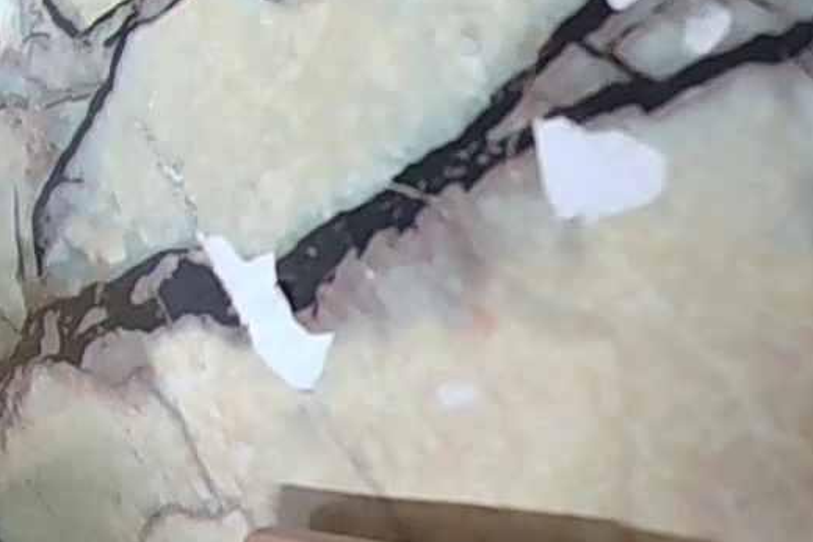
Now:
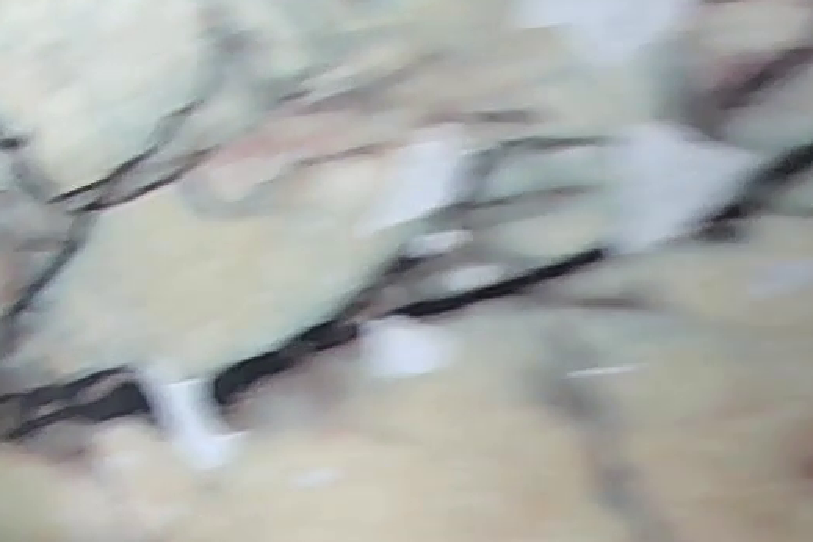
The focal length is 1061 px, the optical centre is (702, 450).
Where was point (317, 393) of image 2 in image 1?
[458, 257]
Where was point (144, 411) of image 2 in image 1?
[210, 306]
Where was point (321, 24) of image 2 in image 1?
out of view
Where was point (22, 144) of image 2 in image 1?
out of view
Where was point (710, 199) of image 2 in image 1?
out of view
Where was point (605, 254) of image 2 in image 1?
out of view
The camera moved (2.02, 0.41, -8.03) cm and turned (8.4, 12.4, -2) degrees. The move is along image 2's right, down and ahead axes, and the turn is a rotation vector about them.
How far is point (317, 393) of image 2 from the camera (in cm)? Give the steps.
Same point in image 1: (458, 257)
Lens distortion: too large to triangulate
Depth ~ 18.9 cm
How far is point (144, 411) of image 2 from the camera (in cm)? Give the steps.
Same point in image 1: (210, 306)
Lens distortion: too large to triangulate
Depth ~ 20.4 cm
